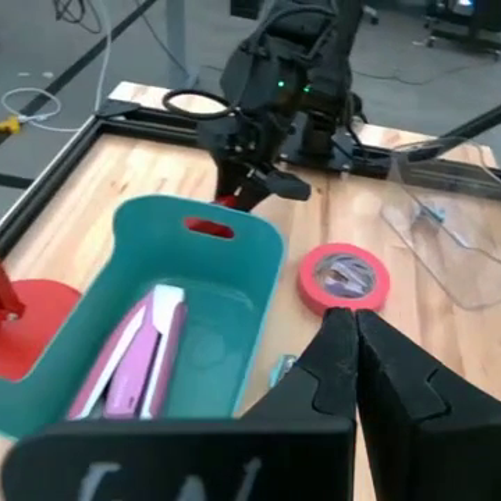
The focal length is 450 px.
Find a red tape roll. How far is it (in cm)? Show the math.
Pixel: (344, 276)
Endpoints: (297, 281), (389, 274)
Size in pixels = sqrt((389 - 297)**2 + (281 - 274)**2) = 92 px
True size ~ 12.4 cm
Distance from the camera = focal length * true size / size in pixels = 450 * 12.4 / 92 = 60.7 cm
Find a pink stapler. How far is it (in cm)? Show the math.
Pixel: (124, 387)
Endpoints: (106, 343), (169, 377)
Size in pixels = sqrt((169 - 106)**2 + (377 - 343)**2) = 72 px
True size ~ 7.2 cm
Distance from the camera = focal length * true size / size in pixels = 450 * 7.2 / 72 = 45.0 cm
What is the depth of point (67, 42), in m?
2.807
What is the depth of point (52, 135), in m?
2.135
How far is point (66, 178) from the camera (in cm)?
66.0
